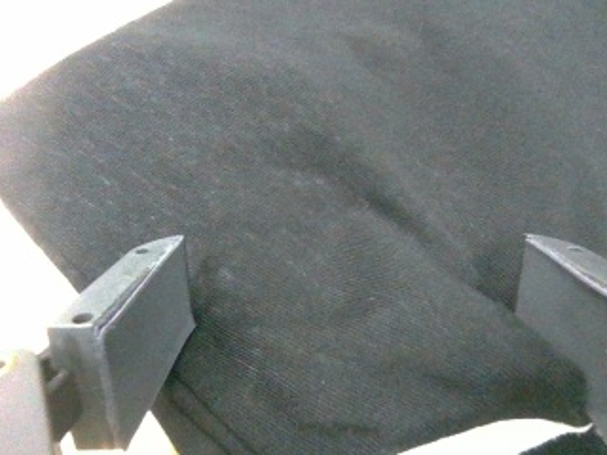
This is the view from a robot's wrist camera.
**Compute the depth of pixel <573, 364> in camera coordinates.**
82 mm.

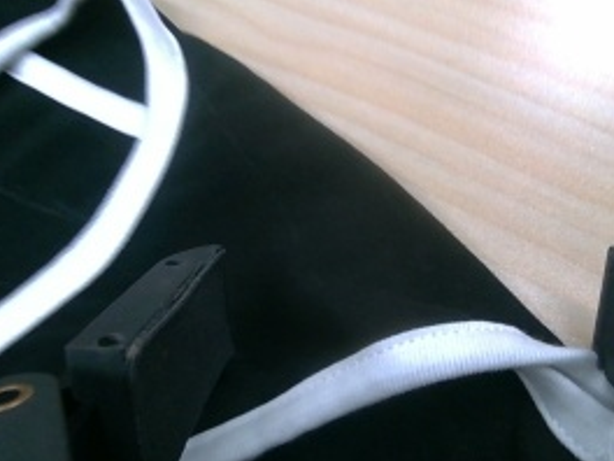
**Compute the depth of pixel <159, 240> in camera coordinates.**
130 mm.

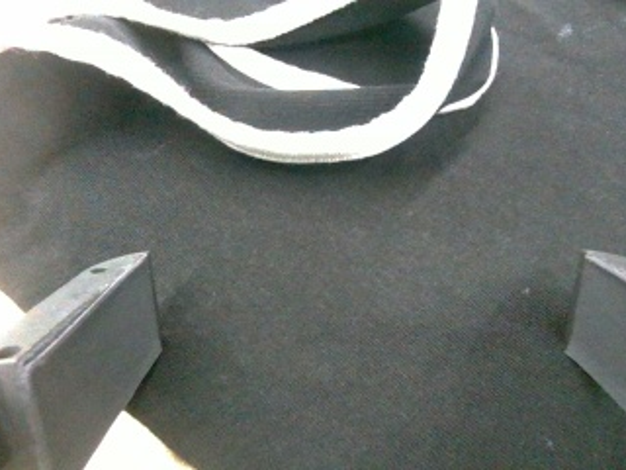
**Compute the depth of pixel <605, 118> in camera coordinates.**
144 mm.

